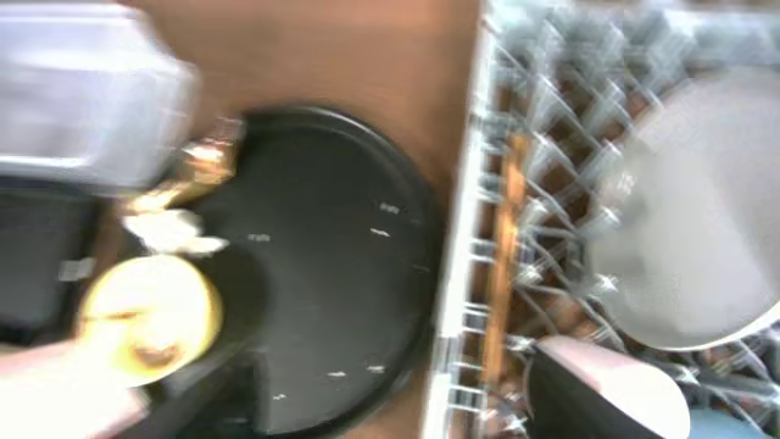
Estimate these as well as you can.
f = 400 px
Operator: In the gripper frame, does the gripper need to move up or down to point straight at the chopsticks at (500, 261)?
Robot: down
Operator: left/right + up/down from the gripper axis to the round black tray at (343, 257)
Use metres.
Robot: 0.048 m to the left / 0.139 m down
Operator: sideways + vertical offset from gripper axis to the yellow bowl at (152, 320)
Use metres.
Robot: 0.245 m to the left / 0.195 m down
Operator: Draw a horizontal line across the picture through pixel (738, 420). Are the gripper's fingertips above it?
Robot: yes
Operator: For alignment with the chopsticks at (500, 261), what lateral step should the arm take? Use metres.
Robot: 0.105 m to the right
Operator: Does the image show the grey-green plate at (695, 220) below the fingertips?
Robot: no
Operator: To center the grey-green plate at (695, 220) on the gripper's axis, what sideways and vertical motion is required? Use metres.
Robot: 0.224 m to the right / 0.049 m down
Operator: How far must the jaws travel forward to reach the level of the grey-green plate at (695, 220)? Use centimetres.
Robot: 18.9 cm
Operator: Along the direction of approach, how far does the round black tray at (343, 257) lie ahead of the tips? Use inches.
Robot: 11.4 in
